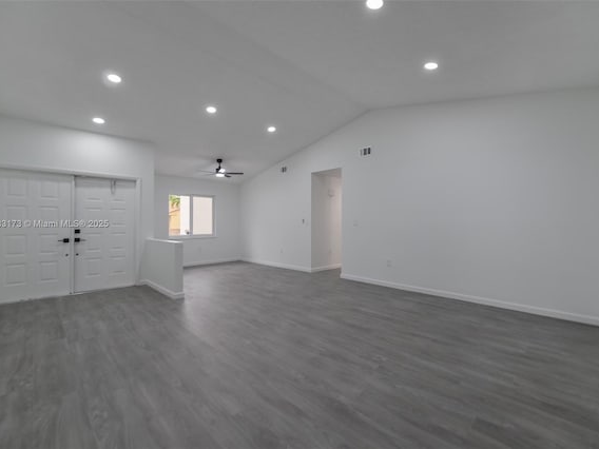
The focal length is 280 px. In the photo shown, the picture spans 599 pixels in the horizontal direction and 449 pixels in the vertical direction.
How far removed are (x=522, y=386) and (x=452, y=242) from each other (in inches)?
108

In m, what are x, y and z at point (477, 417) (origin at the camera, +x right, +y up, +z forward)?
(1.17, -1.27, 1.80)

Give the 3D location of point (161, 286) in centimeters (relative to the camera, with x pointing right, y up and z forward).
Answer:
(-246, -111, 517)

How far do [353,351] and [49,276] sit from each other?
5236mm

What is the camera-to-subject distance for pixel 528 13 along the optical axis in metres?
2.41

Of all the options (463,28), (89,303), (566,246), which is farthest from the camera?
(89,303)

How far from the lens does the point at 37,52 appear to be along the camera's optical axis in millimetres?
3376

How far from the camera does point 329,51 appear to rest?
3501 millimetres

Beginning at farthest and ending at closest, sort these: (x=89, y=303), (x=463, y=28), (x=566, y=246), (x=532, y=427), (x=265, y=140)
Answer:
(x=265, y=140) → (x=89, y=303) → (x=566, y=246) → (x=463, y=28) → (x=532, y=427)

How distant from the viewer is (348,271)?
616 centimetres

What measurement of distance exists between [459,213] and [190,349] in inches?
170

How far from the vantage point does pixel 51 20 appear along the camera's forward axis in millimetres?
2997

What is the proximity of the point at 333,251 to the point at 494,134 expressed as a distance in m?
4.62

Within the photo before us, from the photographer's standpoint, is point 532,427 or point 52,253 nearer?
point 532,427

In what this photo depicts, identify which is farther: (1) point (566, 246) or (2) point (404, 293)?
(2) point (404, 293)

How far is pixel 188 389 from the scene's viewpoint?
7.19 ft

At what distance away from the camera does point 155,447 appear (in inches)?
63.9

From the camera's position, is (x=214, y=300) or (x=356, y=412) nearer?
(x=356, y=412)

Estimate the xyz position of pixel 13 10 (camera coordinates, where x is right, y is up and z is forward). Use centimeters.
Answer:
(-279, 210, 287)

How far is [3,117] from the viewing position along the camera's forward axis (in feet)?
14.8

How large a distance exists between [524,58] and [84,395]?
5.27 metres

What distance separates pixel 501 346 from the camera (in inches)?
112

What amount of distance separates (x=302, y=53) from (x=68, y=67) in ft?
9.60
